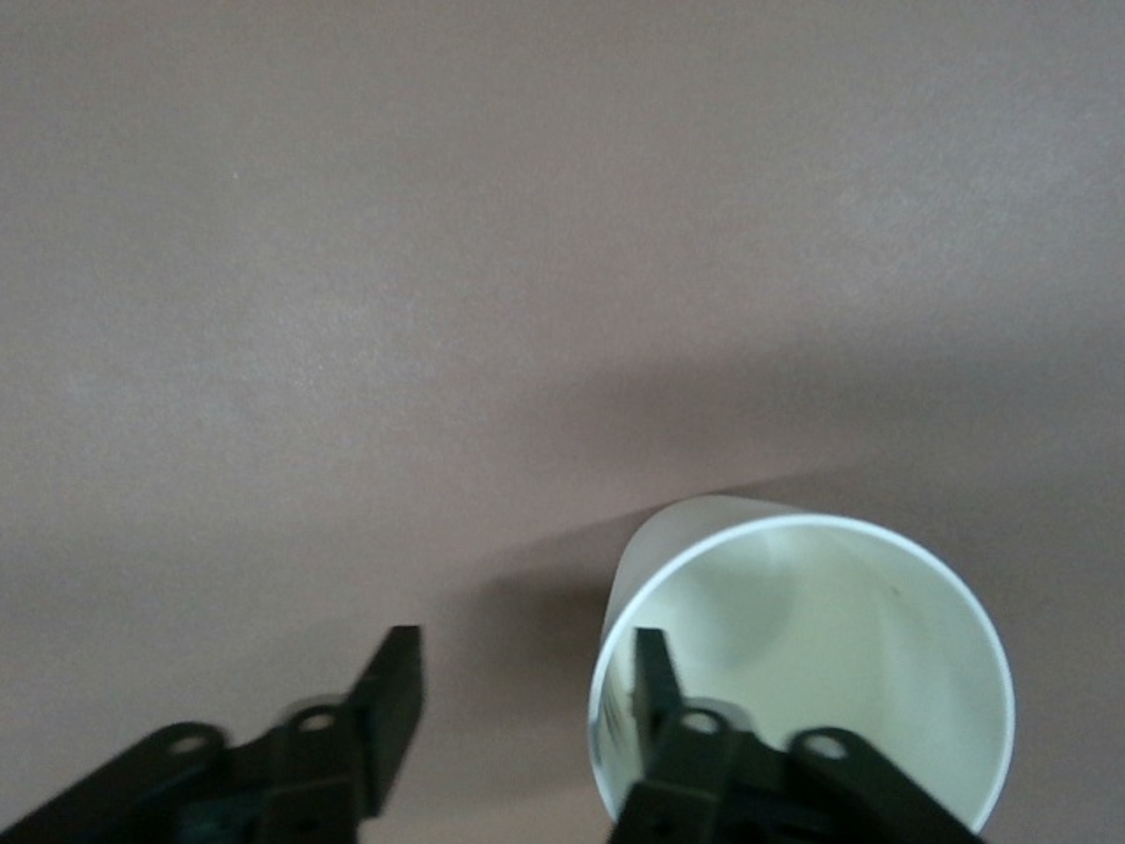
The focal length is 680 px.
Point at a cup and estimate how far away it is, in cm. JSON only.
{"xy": [805, 619], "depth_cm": 19.6}
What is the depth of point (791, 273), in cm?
19.9
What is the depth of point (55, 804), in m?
0.094
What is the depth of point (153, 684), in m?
0.211
